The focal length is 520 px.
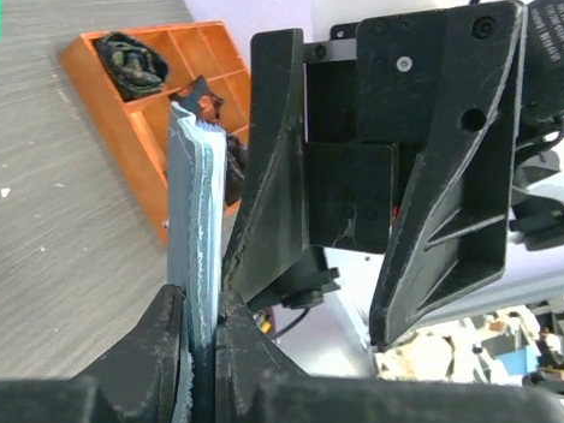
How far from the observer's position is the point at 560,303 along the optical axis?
0.987 meters

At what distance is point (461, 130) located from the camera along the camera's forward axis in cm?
18.7

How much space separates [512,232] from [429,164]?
0.440 metres

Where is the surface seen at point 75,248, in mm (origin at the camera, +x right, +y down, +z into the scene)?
(-208, 37, 497)

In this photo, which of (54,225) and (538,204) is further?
(538,204)

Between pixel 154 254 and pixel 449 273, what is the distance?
1.435ft

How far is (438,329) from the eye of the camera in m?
1.007

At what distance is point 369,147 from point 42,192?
0.374 m

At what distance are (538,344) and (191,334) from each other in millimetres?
1460

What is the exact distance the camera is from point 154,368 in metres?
0.082

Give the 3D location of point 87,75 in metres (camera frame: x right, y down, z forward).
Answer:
(-0.219, -0.154, 0.564)

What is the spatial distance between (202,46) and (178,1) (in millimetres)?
137

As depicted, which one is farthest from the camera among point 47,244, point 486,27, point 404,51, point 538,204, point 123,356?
point 538,204

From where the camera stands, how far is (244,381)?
7.8cm

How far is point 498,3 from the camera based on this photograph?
7.37 inches

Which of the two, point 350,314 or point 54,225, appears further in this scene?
point 350,314

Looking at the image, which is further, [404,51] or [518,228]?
[518,228]

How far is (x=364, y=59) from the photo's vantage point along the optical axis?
221 mm

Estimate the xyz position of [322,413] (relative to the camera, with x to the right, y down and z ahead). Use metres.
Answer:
(0.002, 0.013, 0.033)

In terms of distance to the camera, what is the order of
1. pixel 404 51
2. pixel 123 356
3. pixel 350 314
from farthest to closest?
pixel 350 314 → pixel 404 51 → pixel 123 356

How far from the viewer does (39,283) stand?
1.467 feet

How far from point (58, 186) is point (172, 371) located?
18.72 inches

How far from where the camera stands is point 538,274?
86.4 centimetres
